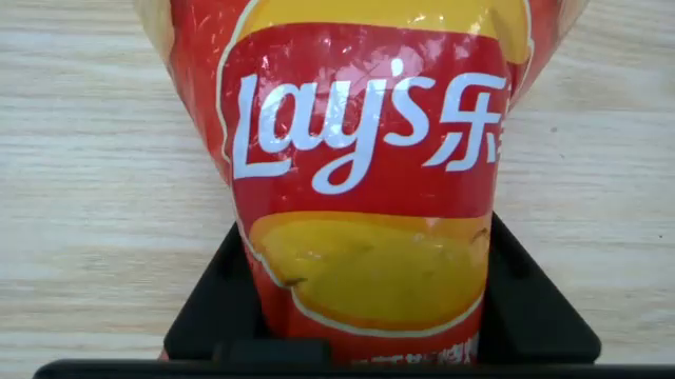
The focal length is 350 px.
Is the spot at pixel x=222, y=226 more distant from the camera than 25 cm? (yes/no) No
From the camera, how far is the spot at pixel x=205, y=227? About 16.3 cm from the camera.
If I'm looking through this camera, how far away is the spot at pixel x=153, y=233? Approximately 16.2 cm.
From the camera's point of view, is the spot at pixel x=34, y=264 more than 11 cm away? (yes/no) Yes
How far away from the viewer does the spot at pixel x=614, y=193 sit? 16.8 cm, roughly.
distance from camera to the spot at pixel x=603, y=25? Approximately 18.3 cm.
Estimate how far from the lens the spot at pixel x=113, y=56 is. Approximately 18.2 cm.
